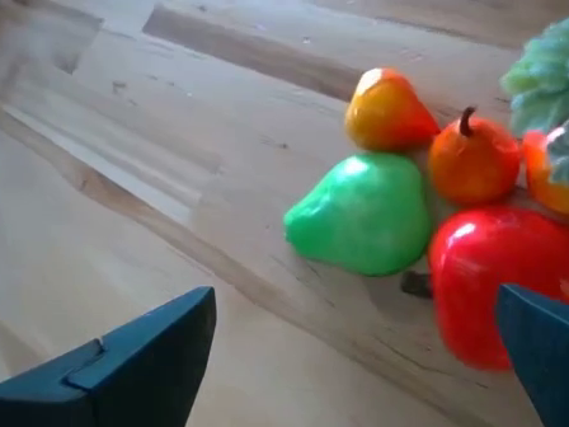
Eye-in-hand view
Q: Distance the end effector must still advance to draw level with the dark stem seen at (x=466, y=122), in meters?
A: 0.042 m
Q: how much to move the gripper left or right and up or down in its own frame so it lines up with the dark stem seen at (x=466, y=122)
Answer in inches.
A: right: 1.4 in; up: 1.6 in
